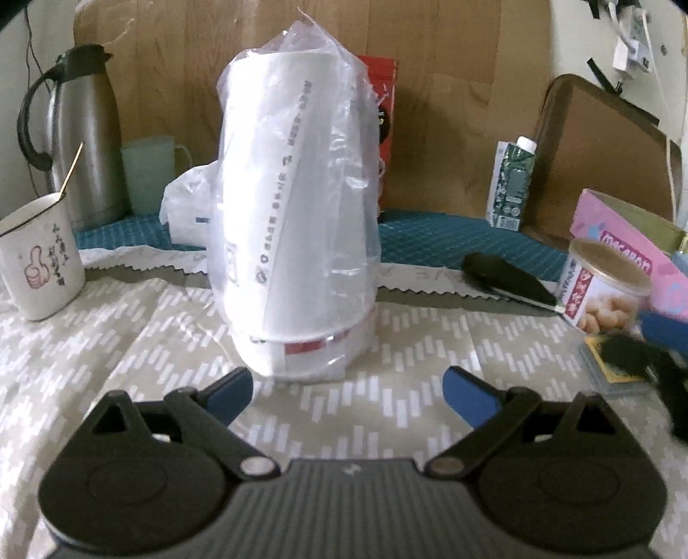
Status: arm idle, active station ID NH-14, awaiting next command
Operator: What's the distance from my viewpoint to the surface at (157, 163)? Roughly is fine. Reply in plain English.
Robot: The depth is 34 cm.
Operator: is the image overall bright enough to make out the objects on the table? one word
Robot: Yes
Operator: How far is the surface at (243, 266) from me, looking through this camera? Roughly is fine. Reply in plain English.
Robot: I'd say 13 cm.
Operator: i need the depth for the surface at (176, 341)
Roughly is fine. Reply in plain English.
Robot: 17 cm.
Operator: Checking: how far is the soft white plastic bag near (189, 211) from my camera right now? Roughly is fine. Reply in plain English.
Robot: I'd say 25 cm.
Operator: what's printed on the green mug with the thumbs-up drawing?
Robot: That mug is white, not green; it has red and dark writing next to the thumb.
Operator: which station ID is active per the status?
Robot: Station NH-14
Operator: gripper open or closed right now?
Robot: The gripper is open, with its two fingers spread apart.
